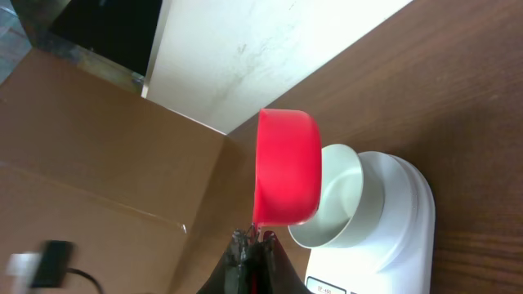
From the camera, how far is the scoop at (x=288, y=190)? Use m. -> 0.093 m from the camera.
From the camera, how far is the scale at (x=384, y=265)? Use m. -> 0.251 m from the camera.
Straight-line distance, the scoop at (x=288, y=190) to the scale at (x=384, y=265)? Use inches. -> approx 8.5 in
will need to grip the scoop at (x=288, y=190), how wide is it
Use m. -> About 0.024 m.
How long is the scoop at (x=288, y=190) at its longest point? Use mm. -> That's around 45 mm.
